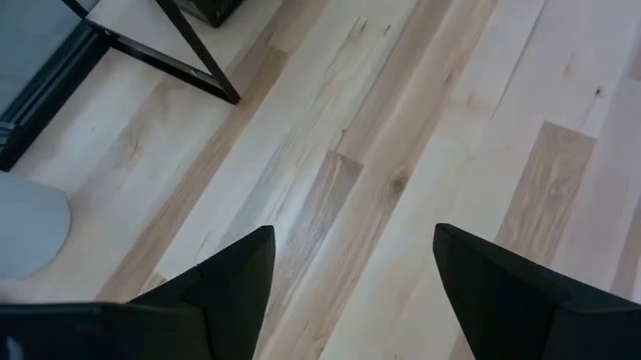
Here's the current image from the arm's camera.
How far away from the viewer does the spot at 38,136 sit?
14.9 inches
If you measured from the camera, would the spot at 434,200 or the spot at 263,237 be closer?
The spot at 263,237
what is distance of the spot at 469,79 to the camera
13.1 inches
